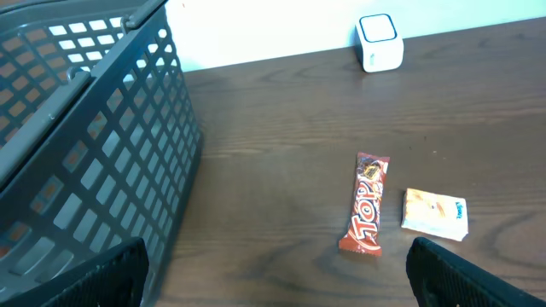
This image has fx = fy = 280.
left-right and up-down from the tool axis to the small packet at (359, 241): right: 0.111 m, down: 0.191 m
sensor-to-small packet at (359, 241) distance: 0.363 m
